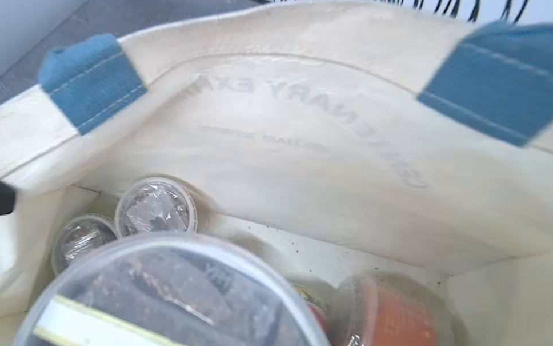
[INFO] range the surface at (469, 24) to the surface at (230, 166): 5.8 in
[INFO] range the surface at (253, 191) to the surface at (300, 70): 5.1 in
[INFO] range the surface at (176, 45) to the surface at (17, 131): 3.3 in
[INFO] the surface at (469, 24) z-depth: 6.1 in
